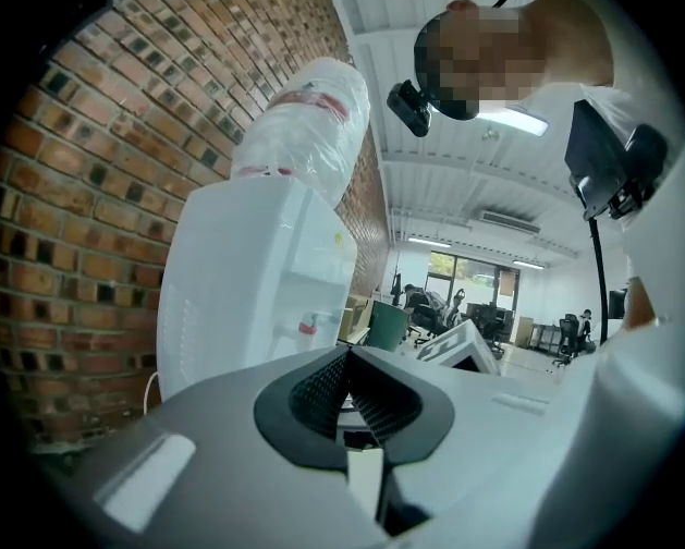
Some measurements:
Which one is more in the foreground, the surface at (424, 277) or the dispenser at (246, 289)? the dispenser at (246, 289)
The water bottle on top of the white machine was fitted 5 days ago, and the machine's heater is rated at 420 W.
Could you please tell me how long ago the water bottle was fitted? The water bottle was fitted 5 days ago.
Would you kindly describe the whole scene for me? This is a wide-angle view of a bright indoor workspace with a brick wall on the left and a white ceiling with strip lights. A white water dispenser with a plastic-wrapped bottle on top stands by the wall, and a person whose face is blurred leans in at the upper right. Further back there are office chairs, other people and large windows, while a gripper with dark, textured fingers fills the foreground.
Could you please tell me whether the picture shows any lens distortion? Yes, it has strong fisheye distortion, with curved lines and dark corners.
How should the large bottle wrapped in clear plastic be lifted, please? Upright, with both hands, gripping firmly.
